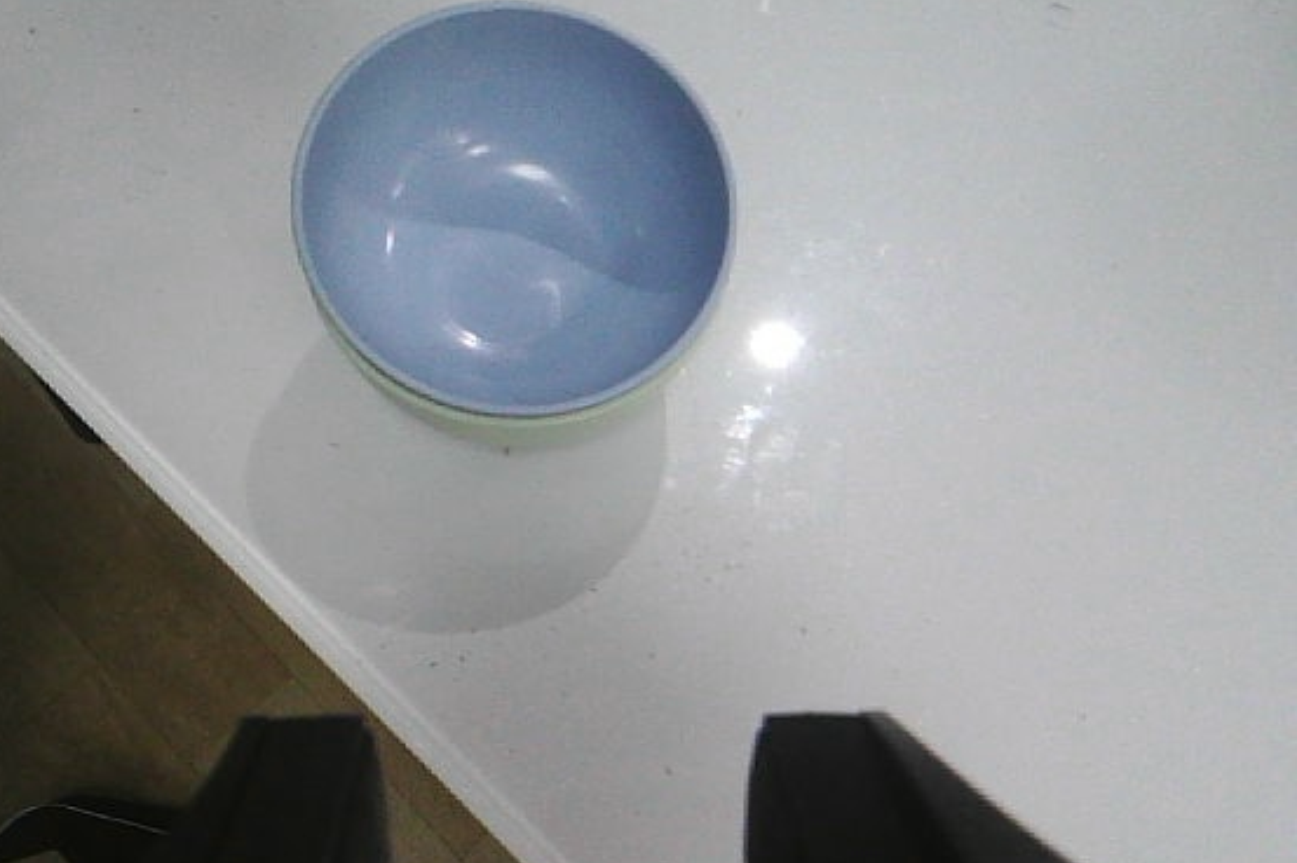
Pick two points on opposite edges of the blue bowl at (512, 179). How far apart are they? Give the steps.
True size ≈ 13.5 cm
Edge pixels: (294, 209), (730, 209)
Size in pixels = 730 − 294 = 436 px
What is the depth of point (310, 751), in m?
0.100
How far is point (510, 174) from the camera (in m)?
0.412
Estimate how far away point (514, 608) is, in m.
0.378
